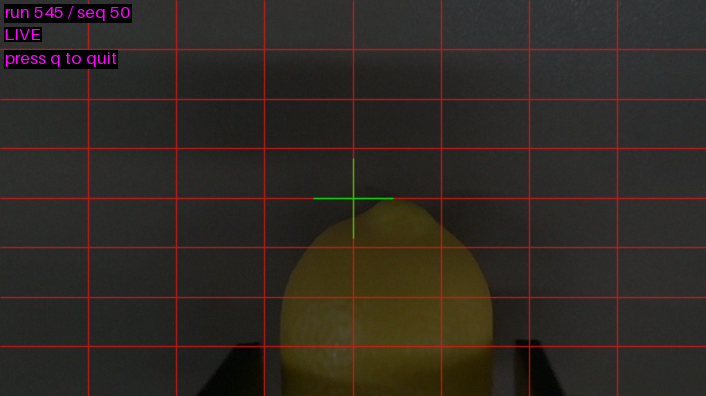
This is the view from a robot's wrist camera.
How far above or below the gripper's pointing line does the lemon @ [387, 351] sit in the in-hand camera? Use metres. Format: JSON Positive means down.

{"down_m": -0.020}

